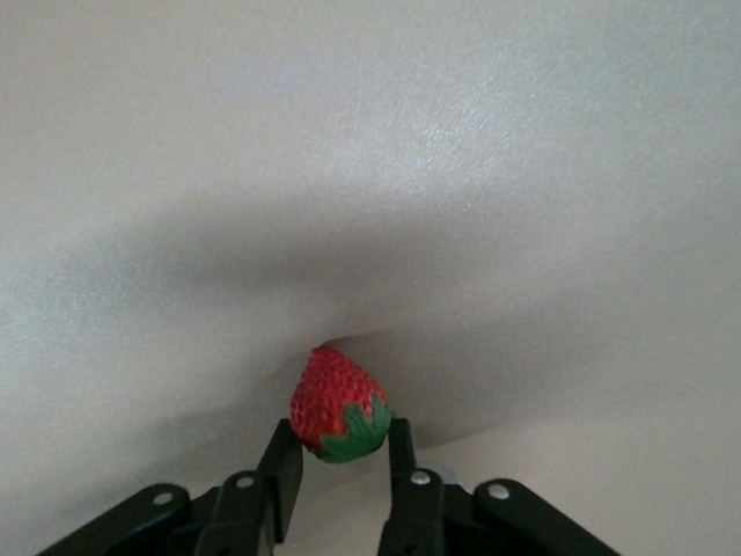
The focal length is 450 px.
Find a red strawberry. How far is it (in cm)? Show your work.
Pixel: (340, 417)
Edges: (299, 383), (382, 442)
Span in pixels = √((382 - 299)² + (442 - 383)²) = 102 px
Real span ≈ 3.1 cm
Depth = focal length × real span / span in pixels = 450 × 3.1 / 102 = 13.7 cm
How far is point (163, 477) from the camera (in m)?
0.162
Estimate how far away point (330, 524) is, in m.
0.167
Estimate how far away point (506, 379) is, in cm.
15.7
